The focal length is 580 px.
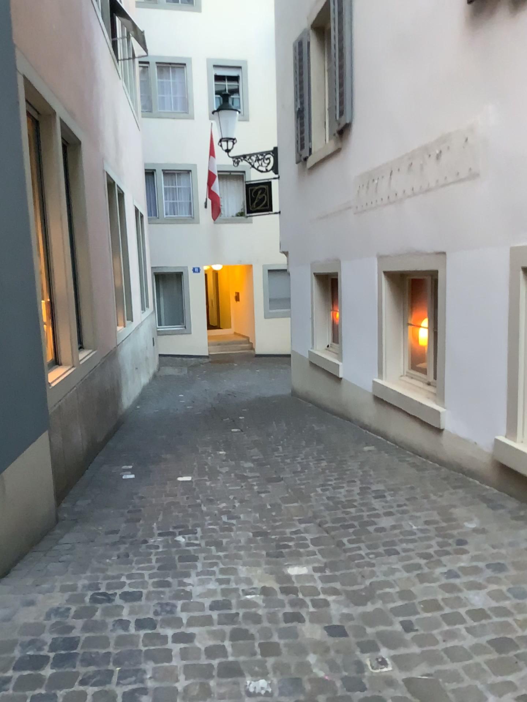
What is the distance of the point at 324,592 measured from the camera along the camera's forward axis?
2.51 metres

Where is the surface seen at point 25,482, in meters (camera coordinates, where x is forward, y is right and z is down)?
(2.93, -1.20, 0.70)

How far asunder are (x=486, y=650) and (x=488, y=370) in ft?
6.60

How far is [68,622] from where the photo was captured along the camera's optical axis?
223 centimetres

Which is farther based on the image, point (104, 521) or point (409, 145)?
point (409, 145)

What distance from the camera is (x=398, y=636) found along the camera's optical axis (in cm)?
219

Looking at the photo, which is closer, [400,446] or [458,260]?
[458,260]

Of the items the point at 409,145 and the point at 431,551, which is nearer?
the point at 431,551

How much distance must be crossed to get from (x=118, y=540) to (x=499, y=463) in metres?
2.35

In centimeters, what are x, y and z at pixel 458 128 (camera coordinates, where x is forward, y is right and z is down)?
(390, 131, -144)

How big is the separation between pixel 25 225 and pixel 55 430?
144 centimetres

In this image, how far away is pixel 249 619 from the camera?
2.28m

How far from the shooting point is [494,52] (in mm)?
3426

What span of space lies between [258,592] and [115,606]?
593mm

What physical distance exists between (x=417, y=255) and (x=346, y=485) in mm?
1954

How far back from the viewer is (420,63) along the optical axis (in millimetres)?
4363

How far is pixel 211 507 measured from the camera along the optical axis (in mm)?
3689

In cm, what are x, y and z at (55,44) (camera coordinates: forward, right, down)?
(485, -173, -250)

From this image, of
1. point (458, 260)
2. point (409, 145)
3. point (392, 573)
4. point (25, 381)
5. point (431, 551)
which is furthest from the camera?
point (409, 145)

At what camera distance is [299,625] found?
2248 mm

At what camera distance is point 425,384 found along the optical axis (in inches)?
185

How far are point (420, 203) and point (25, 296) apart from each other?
10.0 feet

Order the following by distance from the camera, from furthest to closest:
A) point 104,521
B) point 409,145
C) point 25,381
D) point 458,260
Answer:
1. point 409,145
2. point 458,260
3. point 104,521
4. point 25,381
